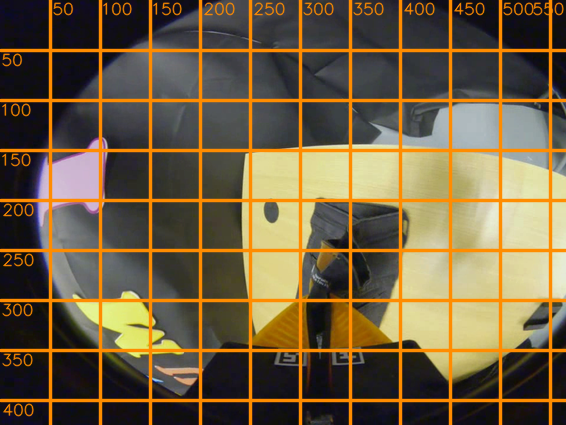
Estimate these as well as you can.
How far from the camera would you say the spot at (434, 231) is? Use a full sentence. The spot at (434, 231) lies at roughly 191 millimeters from the camera.
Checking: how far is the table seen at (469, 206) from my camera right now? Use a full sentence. The distance between the lens and the table seen at (469, 206) is 149 millimeters.
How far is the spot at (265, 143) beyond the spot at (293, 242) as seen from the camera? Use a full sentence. The front-to-back separation from the spot at (293, 242) back to the spot at (265, 143) is 189 millimeters.
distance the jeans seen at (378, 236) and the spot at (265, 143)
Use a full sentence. distance from the jeans seen at (378, 236) to the spot at (265, 143) is roughly 528 millimeters
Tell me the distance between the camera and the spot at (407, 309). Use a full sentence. From the look of it, the spot at (407, 309) is 218 millimeters from the camera.
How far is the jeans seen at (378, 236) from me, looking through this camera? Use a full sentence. From the look of it, the jeans seen at (378, 236) are 211 millimeters from the camera.
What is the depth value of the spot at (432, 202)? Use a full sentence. From the lens, the spot at (432, 202) is about 191 millimeters away.
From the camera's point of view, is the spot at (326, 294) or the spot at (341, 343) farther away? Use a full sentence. Between the spot at (341, 343) and the spot at (326, 294), the more distant from the lens is the spot at (326, 294).
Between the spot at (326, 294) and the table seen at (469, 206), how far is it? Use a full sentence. The spot at (326, 294) lies at a distance from the table seen at (469, 206) of about 214 millimeters.
